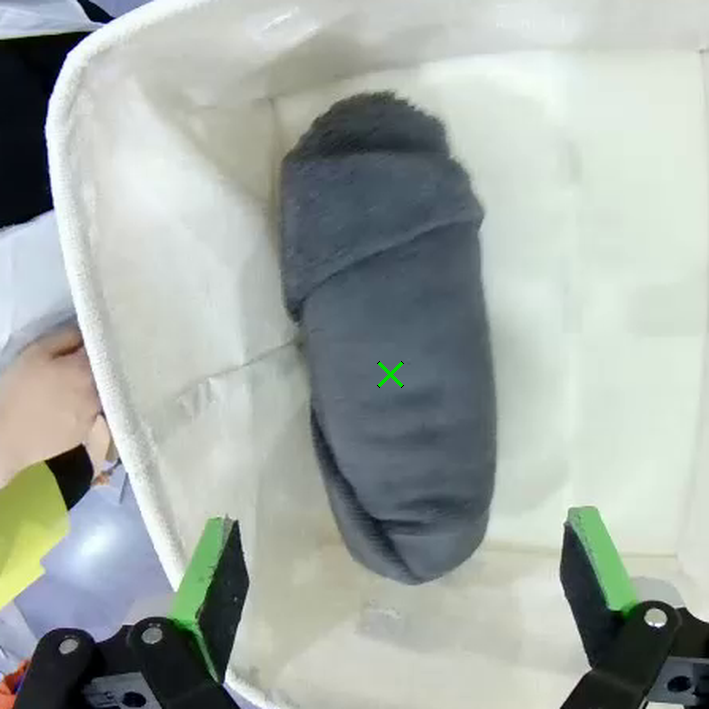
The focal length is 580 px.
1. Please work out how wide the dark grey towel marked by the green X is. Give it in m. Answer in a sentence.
Edge to edge, the dark grey towel marked by the green X spans 0.075 m.
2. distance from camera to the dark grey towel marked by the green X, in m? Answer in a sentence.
In camera coordinates, the dark grey towel marked by the green X has a depth of 0.216 m.
